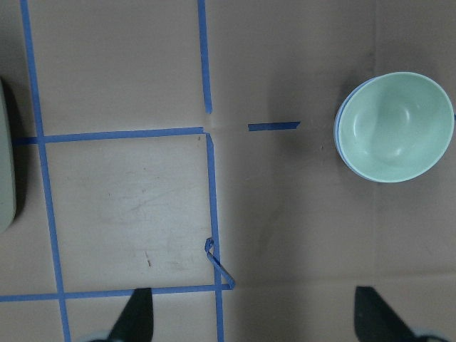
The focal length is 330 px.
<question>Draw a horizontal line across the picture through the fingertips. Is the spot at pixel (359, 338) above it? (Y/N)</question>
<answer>N</answer>
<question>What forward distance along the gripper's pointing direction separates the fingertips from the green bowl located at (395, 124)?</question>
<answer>Around 31.3 cm</answer>
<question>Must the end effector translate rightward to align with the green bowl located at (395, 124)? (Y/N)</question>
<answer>Y</answer>
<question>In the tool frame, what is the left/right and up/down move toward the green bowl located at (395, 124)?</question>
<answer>Right 22.0 cm / up 9.2 cm</answer>
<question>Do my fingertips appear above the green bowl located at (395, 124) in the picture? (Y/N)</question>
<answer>N</answer>
